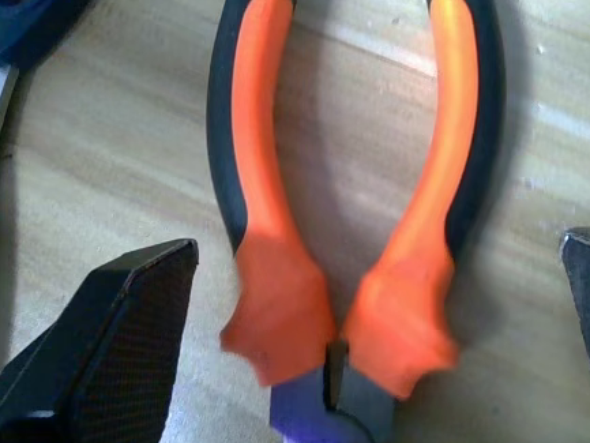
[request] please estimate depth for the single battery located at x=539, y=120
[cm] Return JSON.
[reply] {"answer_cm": null}
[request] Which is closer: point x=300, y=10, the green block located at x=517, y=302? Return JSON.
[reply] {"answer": null}
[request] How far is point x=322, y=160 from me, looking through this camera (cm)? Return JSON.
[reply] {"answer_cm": 11.6}
